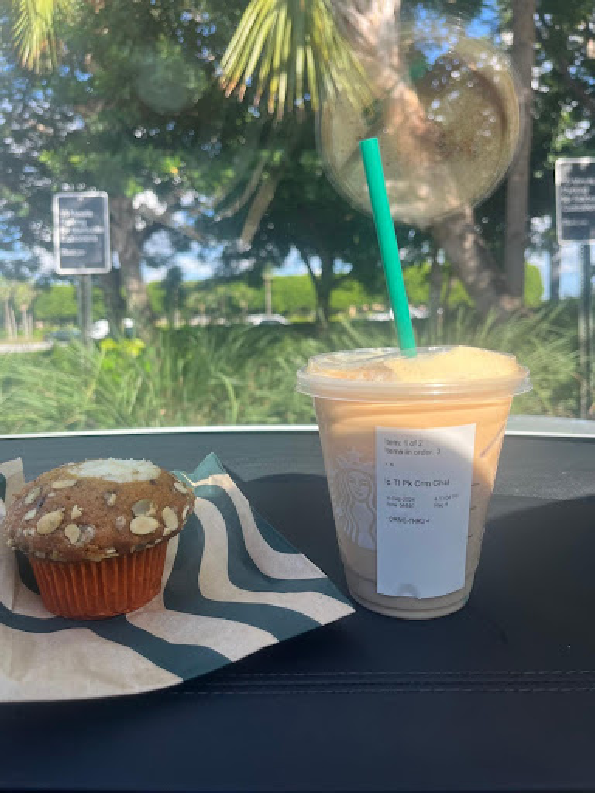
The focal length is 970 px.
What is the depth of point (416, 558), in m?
0.426
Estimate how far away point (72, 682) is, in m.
0.364
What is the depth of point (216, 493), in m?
0.508
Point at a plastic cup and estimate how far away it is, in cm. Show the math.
Pixel: (409, 477)
Edge pixels: (397, 350), (422, 617)
Apparent span = √((422 - 397)² + (617 - 350)²) = 268 px
True span ≈ 11.8 cm
Distance = focal length × true span / apparent span = 970 × 11.8 / 268 = 42.7 cm
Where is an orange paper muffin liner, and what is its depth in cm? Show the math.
Pixel: (101, 584)
Edge pixels: (41, 592), (161, 575)
Apparent span = √((161 - 41)² + (592 - 575)²) = 121 px
True span ≈ 5.3 cm
Distance = focal length × true span / apparent span = 970 × 5.3 / 121 = 42.5 cm
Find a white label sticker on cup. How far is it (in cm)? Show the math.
Pixel: (423, 510)
Edge pixels: (417, 597), (428, 429)
Apparent span = √((428 - 417)² + (597 - 429)²) = 168 px
True span ≈ 7.3 cm
Distance = focal length × true span / apparent span = 970 × 7.3 / 168 = 42.1 cm
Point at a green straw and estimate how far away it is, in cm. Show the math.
Pixel: (388, 243)
Edge pixels: (368, 138), (409, 357)
Apparent span = √((409 - 368)² + (357 - 138)²) = 223 px
True span ≈ 10.3 cm
Distance = focal length × true span / apparent span = 970 × 10.3 / 223 = 44.8 cm
